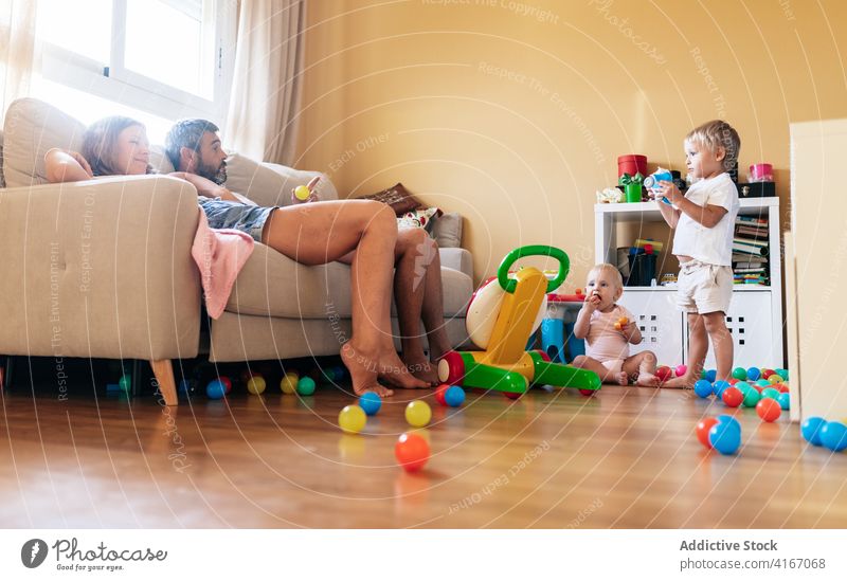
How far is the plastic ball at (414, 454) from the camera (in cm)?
95.5
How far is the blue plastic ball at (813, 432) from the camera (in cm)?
112.2
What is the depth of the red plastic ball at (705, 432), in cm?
110.5
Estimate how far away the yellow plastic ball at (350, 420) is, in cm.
122.5
